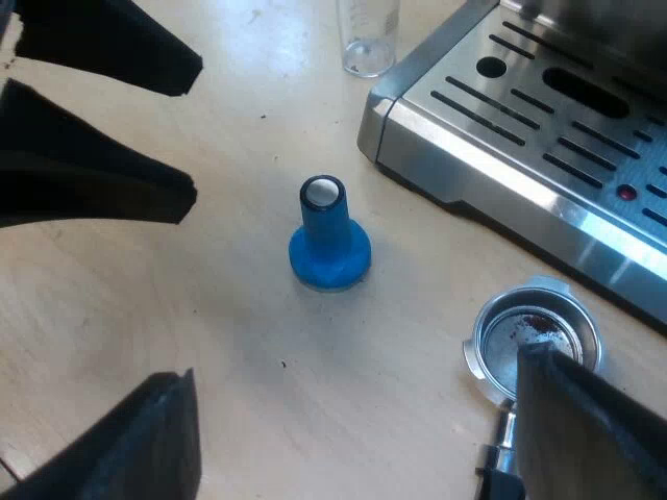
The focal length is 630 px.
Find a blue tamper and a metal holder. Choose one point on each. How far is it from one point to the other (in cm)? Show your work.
Blue tamper: at (328, 245), depth ≈ 36.2 cm
Metal holder: at (537, 333), depth ≈ 31.9 cm
Offset in the image plane ≈ 11.4 cm
Depth offset = 36.2 - 31.9 = 4.3 cm
Straight-line distance = √(offset in the image plane² + depth offset²) = √(11.4² + 4.3²) = 12.2 cm
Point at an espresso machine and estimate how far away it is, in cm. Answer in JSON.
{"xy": [542, 135], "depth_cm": 36.9}
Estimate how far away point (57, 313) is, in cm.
38.6
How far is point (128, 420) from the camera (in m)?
0.088
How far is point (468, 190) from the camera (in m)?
0.377
